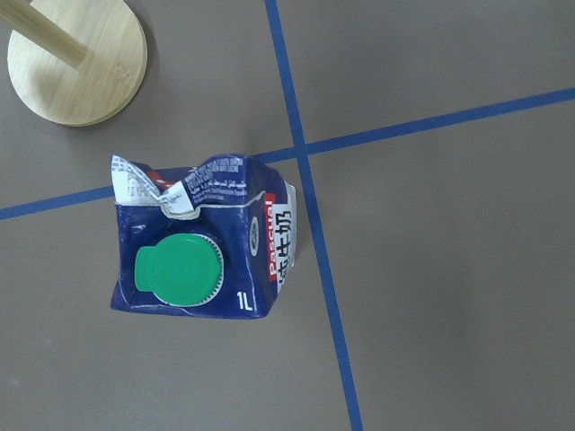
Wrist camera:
Prompt: Need depth of the milk at pixel [194, 247] from the camera.
Response: 167 millimetres

Prompt: Need depth of the spot at pixel [162, 160] from the camera.
Response: 377 millimetres

Prompt: Need depth of the spot at pixel [175, 203] from the camera.
Response: 174 millimetres

Prompt: Need depth of the spot at pixel [434, 317] from the camera.
Response: 362 millimetres

Prompt: Need depth of the spot at pixel [46, 373] from the camera.
Response: 385 millimetres

Prompt: Need depth of the spot at pixel [463, 338] from the camera.
Response: 360 millimetres

Prompt: I'd like to know the distance between the spot at pixel [463, 338] and the spot at pixel [162, 160].
Response: 307 millimetres

